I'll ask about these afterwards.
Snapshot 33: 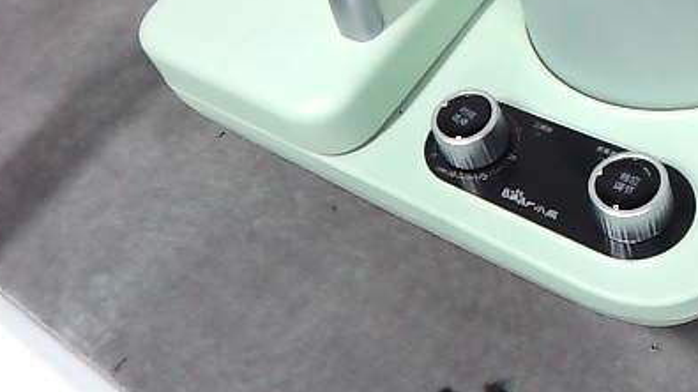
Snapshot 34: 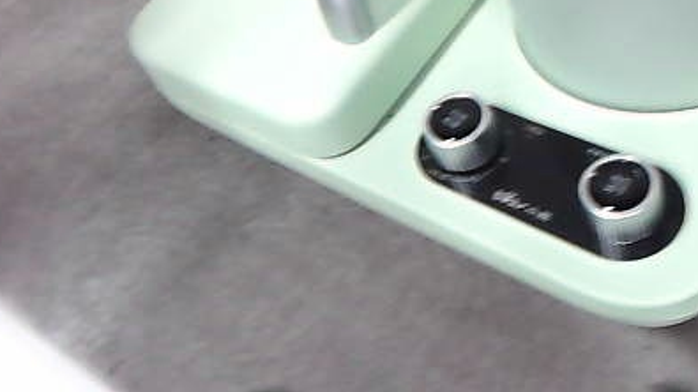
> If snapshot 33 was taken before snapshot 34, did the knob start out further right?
yes
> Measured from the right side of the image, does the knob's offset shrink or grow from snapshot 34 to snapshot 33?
shrink
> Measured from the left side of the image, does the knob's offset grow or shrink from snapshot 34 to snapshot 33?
grow
